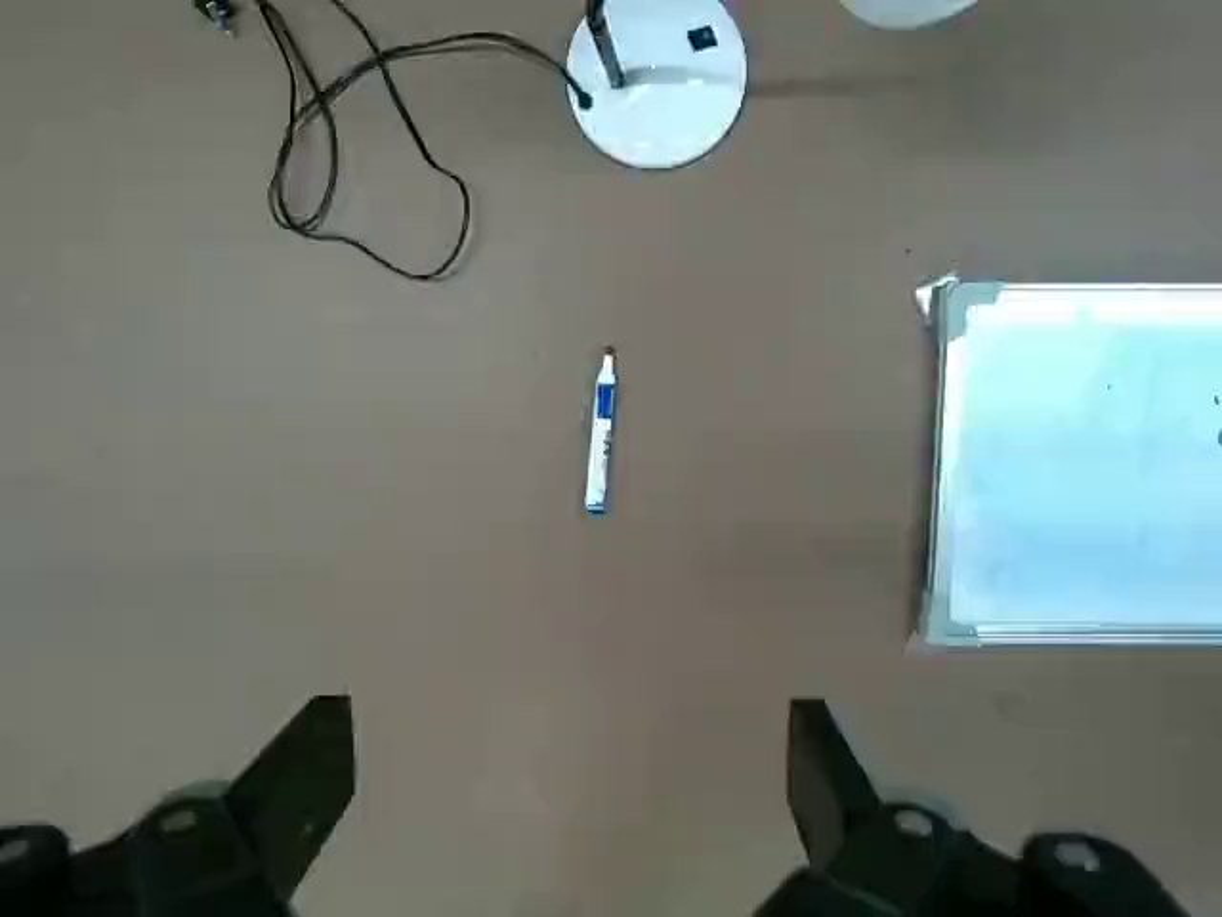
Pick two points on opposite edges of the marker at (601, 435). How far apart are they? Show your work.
Actual size: about 13.6 cm
Opposite edges: (595, 513), (609, 347)
Size in the image = sqrt((609 - 595)^2 + (513 - 347)^2) = 167 px
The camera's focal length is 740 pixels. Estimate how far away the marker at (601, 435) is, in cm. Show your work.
Distance from the camera = focal length * actual size / size in the image = 740 * 13.6 / 167 = 60.3 cm
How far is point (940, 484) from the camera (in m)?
0.60
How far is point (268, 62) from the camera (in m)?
0.58
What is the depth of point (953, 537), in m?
0.60
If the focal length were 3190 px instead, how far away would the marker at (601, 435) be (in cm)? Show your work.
Distance from the camera = focal length * actual size / size in the image = 3190 * 13.6 / 167 = 259.8 cm
